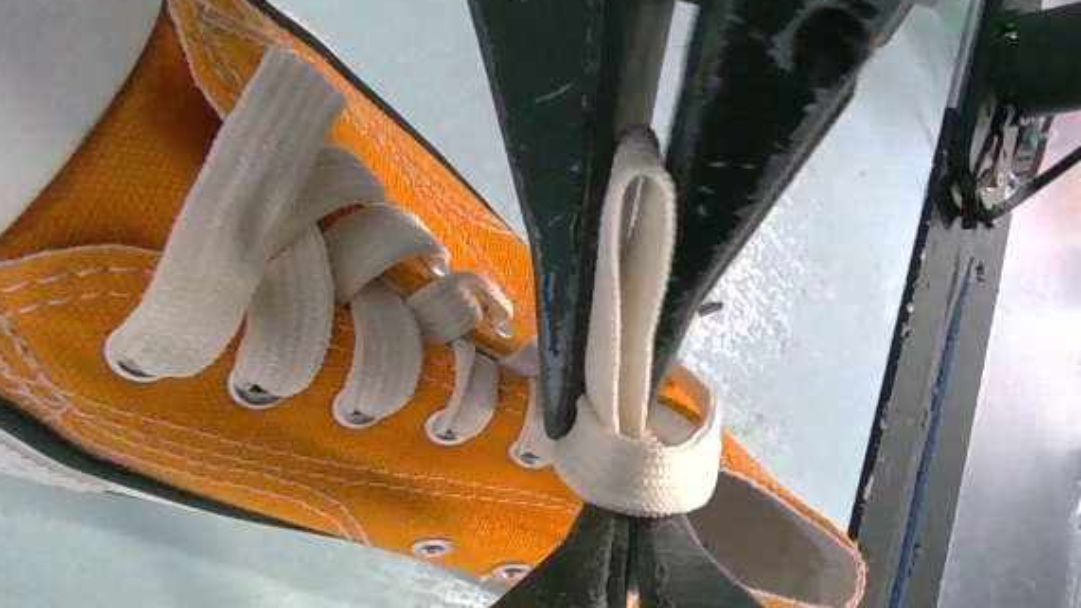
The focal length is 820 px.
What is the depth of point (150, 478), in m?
0.124
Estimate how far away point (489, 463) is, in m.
0.154
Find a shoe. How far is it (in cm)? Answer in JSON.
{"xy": [120, 353], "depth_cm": 10.5}
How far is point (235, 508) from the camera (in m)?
0.136
